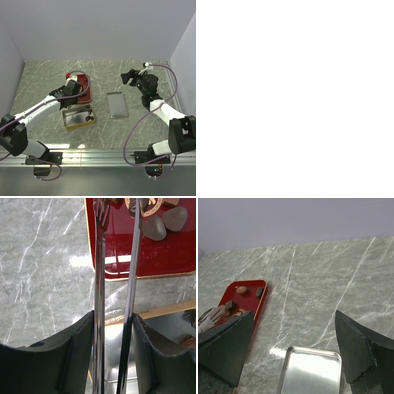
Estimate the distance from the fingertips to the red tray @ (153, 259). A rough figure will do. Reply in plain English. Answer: The gap between the jaw tips and the red tray @ (153, 259) is about 134mm.
